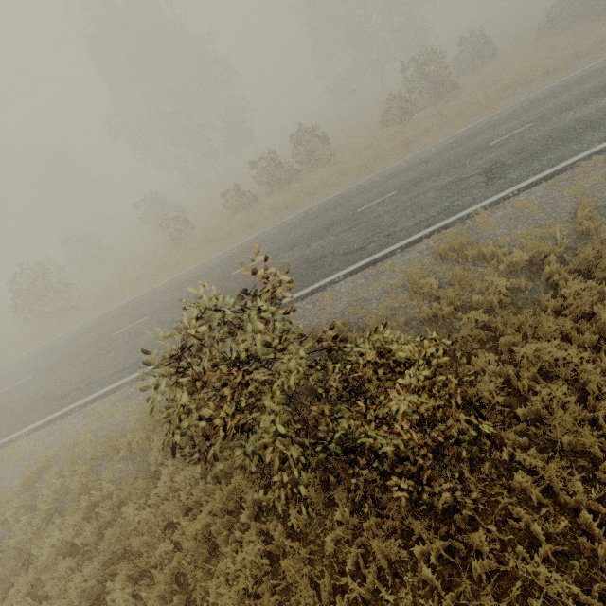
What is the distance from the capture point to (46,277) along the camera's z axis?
19.0 meters

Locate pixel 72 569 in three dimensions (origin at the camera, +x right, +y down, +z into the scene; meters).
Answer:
(-4.48, 5.18, 5.89)

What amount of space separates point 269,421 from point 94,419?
800 cm

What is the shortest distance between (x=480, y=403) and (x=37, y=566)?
30.1 ft

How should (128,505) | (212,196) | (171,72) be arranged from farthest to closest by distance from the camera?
(171,72) → (212,196) → (128,505)

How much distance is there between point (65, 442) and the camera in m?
8.92

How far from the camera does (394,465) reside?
16.5ft

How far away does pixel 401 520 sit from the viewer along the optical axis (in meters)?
4.42

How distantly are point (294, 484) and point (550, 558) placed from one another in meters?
3.59

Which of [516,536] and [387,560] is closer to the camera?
[516,536]

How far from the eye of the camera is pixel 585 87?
12555mm

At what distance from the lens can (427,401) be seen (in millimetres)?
3479

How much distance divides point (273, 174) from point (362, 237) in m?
12.7

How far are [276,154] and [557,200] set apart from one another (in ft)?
54.9

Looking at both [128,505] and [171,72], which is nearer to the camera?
[128,505]

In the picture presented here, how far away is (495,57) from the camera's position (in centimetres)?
2388

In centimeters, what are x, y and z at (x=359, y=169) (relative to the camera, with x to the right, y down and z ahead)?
(324, -765, 1742)

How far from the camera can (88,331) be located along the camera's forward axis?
14.8m

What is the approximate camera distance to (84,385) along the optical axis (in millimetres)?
10789

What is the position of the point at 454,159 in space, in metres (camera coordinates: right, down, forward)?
(6.20, -5.89, 12.44)

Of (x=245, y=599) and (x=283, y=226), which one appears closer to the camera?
(x=245, y=599)

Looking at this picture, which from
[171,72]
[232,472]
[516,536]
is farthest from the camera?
[171,72]
